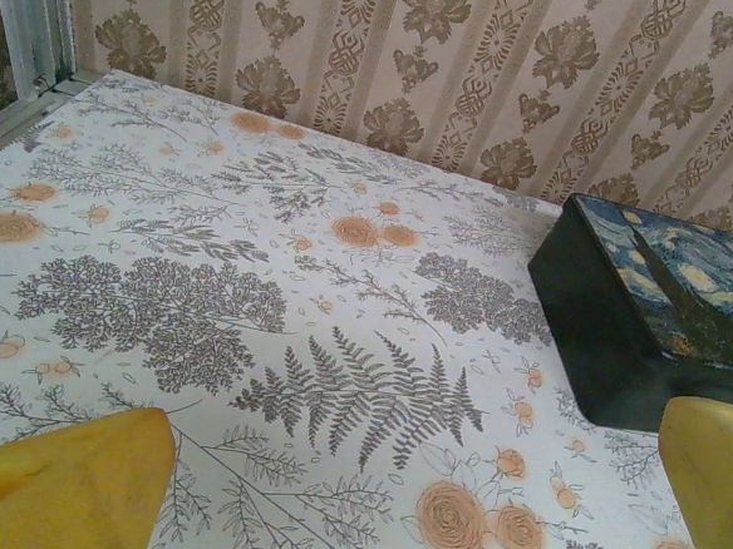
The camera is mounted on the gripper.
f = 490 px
Input: How far should the hand move laterally to line up with the box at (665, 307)?
[A] left by 17.7 centimeters [B] right by 17.7 centimeters
Output: [B] right by 17.7 centimeters
Input: Advance the TCP 9 centimeters along its approach direction: would it remain short of the box?
[A] No [B] Yes
Output: [B] Yes
